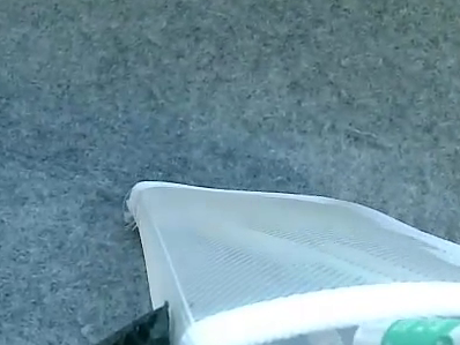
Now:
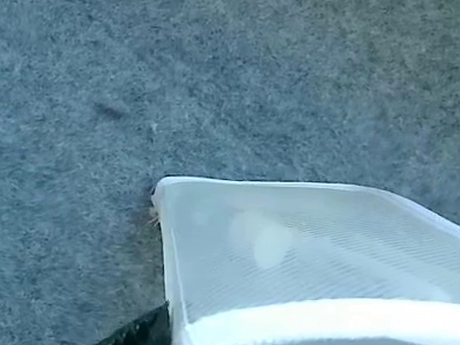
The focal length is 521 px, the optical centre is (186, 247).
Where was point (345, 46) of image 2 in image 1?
[92, 49]
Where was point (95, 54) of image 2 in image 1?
out of view
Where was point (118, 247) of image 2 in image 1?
out of view
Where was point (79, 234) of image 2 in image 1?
out of view
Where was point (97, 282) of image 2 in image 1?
out of view
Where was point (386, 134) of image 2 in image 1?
[159, 111]
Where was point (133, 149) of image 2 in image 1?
out of view
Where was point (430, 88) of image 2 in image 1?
[181, 56]
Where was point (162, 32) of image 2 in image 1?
out of view
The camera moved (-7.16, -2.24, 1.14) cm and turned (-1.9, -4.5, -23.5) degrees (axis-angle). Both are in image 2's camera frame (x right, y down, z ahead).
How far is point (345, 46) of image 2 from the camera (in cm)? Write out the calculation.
Same point in image 1: (92, 49)
Lens distortion: small
With the camera's turn undone = (92, 49) rotated by (1.9, 4.5, 23.5) degrees = (222, 17)
Shift in x = 222 − 345 = -123 px
Pixels from centre = 222 − 186 = 36 px
Depth = (focal length × move right − pixels from centre × move ahead) ÷ shift = (521 × (-7.16) − 36 × 1.14) ÷ (-123) = (-3730.36 − 41.04) ÷ (-123) = -3771.4 ÷ (-123) = 30.7 cm
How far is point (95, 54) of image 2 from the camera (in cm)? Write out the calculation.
Same point in image 1: out of view, so can't triangulate
Depth ≈ 31.5 cm
